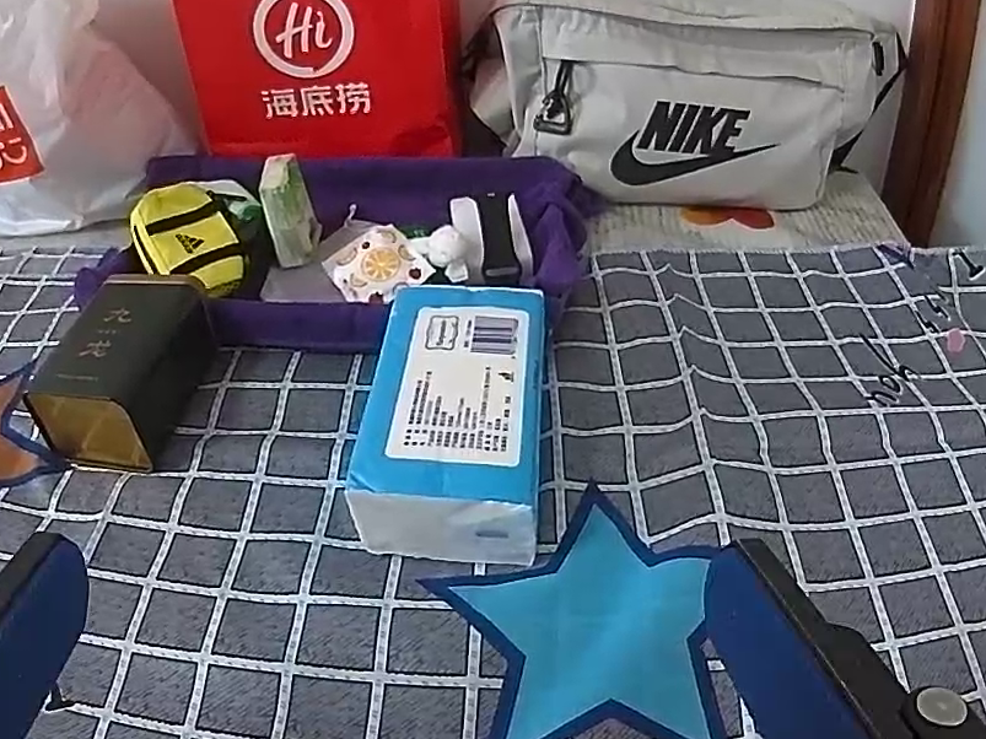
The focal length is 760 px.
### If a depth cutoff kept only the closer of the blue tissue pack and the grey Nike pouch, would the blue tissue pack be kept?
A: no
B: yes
B

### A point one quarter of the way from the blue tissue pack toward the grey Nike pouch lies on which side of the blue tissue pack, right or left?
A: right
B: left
A

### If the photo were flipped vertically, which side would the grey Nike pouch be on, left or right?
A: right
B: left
A

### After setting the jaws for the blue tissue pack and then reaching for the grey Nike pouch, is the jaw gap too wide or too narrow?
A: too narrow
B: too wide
A

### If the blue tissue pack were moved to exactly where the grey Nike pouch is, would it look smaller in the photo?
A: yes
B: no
A

